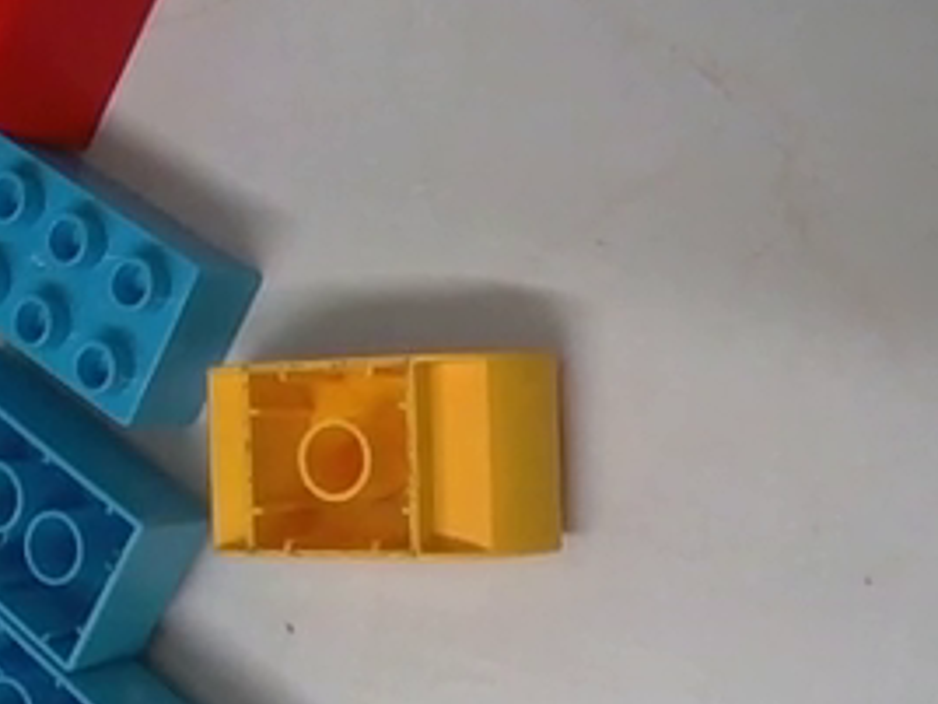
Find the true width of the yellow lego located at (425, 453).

Approximately 3.1 centimetres.

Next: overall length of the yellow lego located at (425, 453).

Maybe 5.8 centimetres.

